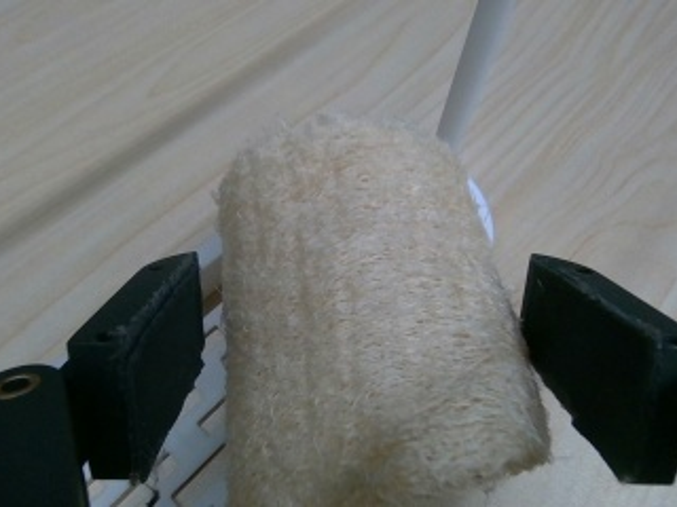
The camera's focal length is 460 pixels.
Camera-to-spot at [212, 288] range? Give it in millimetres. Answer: Relative to the camera, the spot at [212, 288] sits at a depth of 139 millimeters.
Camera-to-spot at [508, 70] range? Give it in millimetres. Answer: Relative to the camera, the spot at [508, 70] sits at a depth of 200 millimeters.
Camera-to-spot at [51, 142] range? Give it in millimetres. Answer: Relative to the camera, the spot at [51, 142] sits at a depth of 169 millimeters.
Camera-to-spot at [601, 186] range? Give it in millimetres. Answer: Relative to the camera, the spot at [601, 186] sits at a depth of 172 millimeters.
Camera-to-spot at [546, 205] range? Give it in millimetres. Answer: Relative to the camera, the spot at [546, 205] sits at a depth of 167 millimeters.
